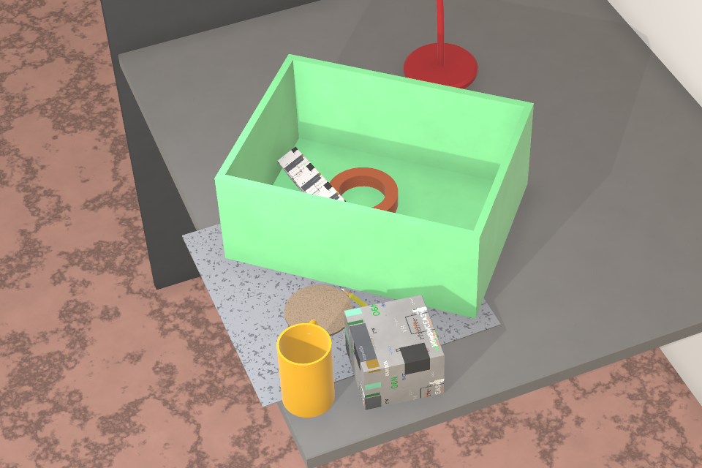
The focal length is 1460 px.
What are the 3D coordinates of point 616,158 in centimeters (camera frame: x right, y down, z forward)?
(43.2, -12.3, 238.7)

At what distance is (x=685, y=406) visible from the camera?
9.208 ft

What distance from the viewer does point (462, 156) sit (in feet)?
7.673

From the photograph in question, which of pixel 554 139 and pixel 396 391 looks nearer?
pixel 396 391

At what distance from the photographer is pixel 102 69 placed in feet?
11.723

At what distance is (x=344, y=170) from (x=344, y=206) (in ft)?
0.990

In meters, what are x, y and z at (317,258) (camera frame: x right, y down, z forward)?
(-0.050, 0.036, 2.180)

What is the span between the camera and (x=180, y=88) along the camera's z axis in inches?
100.16

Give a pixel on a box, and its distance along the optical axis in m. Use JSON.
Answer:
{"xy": [394, 352], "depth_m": 2.003}

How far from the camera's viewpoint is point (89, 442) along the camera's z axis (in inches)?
109.92

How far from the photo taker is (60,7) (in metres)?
3.752

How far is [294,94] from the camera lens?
236.2 cm

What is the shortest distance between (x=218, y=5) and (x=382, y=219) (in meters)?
0.735

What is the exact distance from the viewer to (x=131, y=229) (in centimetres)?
318.5

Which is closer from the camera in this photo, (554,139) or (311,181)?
(311,181)

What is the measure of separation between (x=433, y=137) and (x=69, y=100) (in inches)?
56.10

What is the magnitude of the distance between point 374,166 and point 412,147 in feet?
0.233

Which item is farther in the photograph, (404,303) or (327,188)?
(327,188)
